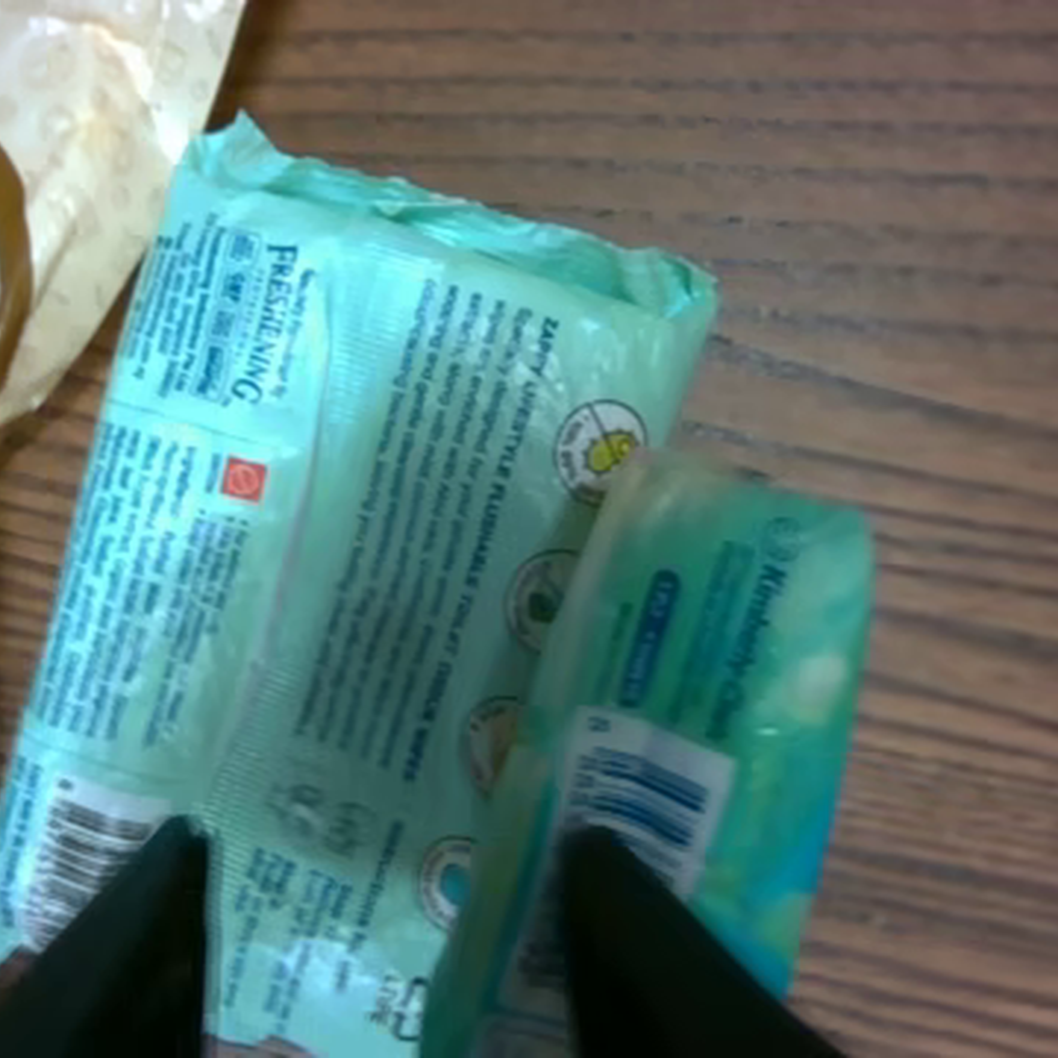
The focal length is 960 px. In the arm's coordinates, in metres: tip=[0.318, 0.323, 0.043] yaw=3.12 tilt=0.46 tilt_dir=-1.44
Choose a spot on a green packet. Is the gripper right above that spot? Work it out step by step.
Green packet: at (689, 721)
Going straight down, the gripper lands at: (429, 806)
Offset right in the picture: about 0.026 m
Offset up in the picture: about 0.017 m
Picture right, in the arm's axes = (cos(yaw), sin(yaw)) = (cos(3.12), sin(3.12)) = (-1.000, 0.022)
Picture up, in the arm's axes = (-sin(yaw), cos(yaw)) = (-0.022, -1.000)
Move = offset right * picture right + offset up * picture up = 0.026 * (-1.000, 0.022) + 0.017 * (-0.022, -1.000) = (-0.026, -0.016) m
Goal = tip + move = (0.318, 0.323) + (-0.026, -0.016) = (0.292, 0.307) m
Length of the move = sqrt((-0.026)^2 + (-0.016)^2) = 0.031 m
Lined up (within 0.02 m)? 0.031 >= 0.02, so no
